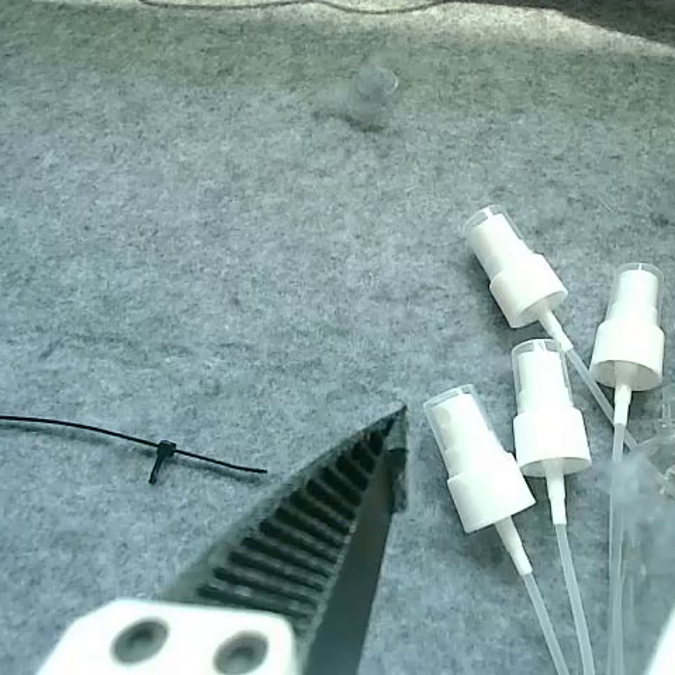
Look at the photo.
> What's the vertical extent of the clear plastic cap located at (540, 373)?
It stands 1.6 cm high.
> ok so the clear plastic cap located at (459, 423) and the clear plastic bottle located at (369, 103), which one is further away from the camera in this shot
Farther: the clear plastic bottle
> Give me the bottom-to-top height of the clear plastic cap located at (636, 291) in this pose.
Its top is 1.8 cm up.
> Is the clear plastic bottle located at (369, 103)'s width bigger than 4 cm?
Nope.
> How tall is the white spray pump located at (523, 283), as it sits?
It's 2.0 cm tall.
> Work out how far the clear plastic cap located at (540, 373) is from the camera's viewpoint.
Its depth is about 20.5 cm.
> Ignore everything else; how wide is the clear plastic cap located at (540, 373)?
Best guess: 1.8 cm.
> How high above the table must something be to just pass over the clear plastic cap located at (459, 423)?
It reaches 2.1 cm.
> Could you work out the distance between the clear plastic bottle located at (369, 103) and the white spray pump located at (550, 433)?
Around 16.8 cm.
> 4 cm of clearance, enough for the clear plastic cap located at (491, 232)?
Yep.
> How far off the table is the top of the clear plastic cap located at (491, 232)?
Its top is 1.9 cm up.
